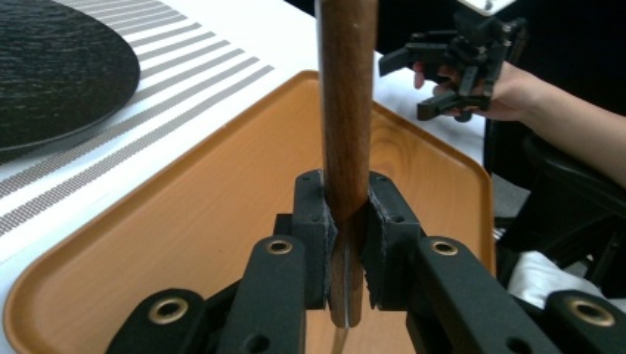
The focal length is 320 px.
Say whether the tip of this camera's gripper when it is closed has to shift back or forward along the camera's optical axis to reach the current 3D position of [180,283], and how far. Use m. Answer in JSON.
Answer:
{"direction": "forward", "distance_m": 0.078}

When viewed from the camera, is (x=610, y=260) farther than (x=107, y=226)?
Yes

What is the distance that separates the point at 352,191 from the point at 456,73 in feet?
1.141

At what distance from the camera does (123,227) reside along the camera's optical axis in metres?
0.201

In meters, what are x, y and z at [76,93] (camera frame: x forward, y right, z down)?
(0.253, -0.189, -0.067)

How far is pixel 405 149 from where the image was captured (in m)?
0.376

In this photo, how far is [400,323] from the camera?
22.3 centimetres

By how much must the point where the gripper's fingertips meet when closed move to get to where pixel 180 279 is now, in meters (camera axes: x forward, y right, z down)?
(0.079, -0.090, 0.054)

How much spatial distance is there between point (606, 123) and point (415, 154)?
234 mm

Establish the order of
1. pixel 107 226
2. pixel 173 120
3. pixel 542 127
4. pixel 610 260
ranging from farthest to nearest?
pixel 610 260, pixel 542 127, pixel 173 120, pixel 107 226

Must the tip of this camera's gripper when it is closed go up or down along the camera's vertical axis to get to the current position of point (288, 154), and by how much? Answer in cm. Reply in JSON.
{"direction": "up", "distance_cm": 2.9}

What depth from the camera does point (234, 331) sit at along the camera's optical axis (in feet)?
0.157

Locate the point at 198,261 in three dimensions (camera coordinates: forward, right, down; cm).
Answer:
(20.4, -7.3, 5.4)

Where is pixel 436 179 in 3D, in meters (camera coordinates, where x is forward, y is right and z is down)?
(0.358, 0.138, 0.002)

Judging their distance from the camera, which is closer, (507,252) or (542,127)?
(542,127)

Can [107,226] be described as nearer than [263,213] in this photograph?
Yes

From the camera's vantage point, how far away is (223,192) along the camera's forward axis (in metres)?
0.247

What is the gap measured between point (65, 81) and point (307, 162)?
212 mm

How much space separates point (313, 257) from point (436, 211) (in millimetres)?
272

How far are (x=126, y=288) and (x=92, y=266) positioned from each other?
0.024m

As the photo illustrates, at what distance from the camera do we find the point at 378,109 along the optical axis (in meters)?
0.410

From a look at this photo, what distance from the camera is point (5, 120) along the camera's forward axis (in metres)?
0.215

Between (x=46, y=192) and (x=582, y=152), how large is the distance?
0.551 m

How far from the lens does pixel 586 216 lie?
17.97 inches

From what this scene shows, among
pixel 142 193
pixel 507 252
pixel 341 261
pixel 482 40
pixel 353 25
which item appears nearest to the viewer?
pixel 353 25

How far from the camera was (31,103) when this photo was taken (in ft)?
0.765

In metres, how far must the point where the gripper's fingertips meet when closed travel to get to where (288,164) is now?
0.183
